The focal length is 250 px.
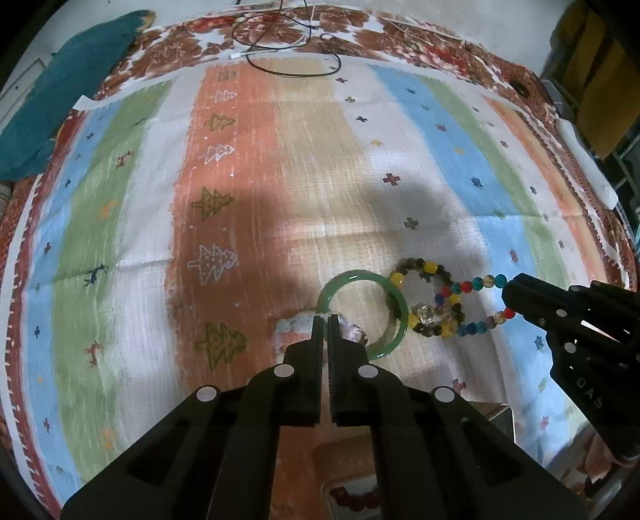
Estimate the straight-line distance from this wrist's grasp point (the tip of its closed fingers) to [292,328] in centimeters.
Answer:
5.8

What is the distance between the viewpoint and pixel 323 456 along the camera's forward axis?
146 millimetres

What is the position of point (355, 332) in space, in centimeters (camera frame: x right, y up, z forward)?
(2.4, -5.4, 18.8)

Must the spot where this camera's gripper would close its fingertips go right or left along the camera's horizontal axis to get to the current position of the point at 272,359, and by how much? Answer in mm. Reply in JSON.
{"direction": "left", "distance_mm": 38}

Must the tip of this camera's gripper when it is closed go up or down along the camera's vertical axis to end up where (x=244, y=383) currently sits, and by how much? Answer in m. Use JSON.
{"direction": "down", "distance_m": 0.053}

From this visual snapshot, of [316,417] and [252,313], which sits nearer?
[316,417]

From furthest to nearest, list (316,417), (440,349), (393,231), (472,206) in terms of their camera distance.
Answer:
1. (472,206)
2. (393,231)
3. (440,349)
4. (316,417)

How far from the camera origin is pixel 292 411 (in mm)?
64

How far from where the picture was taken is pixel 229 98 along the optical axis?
276mm

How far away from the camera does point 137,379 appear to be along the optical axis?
0.141 metres

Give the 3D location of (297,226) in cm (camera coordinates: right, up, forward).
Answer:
(-2.4, 3.3, 21.5)

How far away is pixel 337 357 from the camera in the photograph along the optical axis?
3.57 inches

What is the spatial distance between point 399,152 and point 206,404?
12.13 inches

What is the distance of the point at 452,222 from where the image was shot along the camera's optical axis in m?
0.241

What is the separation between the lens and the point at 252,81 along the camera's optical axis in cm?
29.8

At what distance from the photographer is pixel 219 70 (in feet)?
1.008

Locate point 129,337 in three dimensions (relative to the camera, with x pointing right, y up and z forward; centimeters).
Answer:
(-16.5, -6.2, 15.3)

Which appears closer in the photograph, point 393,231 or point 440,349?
point 440,349

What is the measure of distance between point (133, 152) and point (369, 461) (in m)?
0.424

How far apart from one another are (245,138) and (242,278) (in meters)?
0.169

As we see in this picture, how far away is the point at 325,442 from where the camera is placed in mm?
152

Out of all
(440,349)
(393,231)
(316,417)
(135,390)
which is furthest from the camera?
(393,231)

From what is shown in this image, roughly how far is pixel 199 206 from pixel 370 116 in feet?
0.833

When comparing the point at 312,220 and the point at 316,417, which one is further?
the point at 312,220

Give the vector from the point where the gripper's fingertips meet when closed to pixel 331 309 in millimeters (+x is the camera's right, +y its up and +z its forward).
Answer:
(6, -1, 63)

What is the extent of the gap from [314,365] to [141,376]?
0.543 feet

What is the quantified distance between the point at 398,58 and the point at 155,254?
0.641 meters
